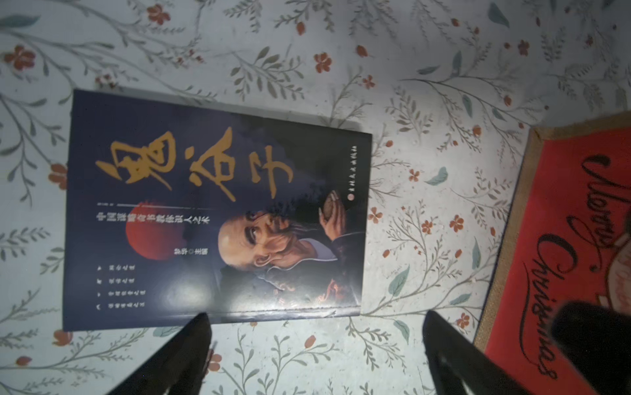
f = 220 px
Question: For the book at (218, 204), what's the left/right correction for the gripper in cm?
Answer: 7.3 left

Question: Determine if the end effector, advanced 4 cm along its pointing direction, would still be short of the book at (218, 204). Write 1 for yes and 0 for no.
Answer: 1

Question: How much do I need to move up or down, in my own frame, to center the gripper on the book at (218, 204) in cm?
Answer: 0.8 up

